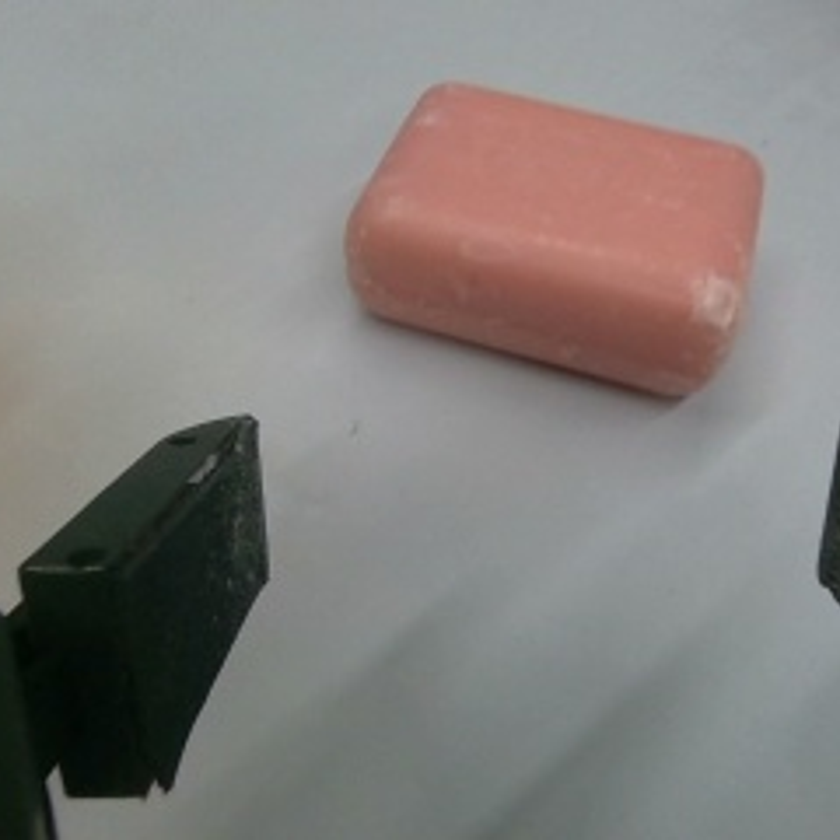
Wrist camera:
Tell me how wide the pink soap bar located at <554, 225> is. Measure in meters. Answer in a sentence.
The real-world width of the pink soap bar located at <554, 225> is close to 0.073 meters.

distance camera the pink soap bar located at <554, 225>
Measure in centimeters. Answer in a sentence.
The pink soap bar located at <554, 225> appears at a camera distance of 14.1 centimeters.

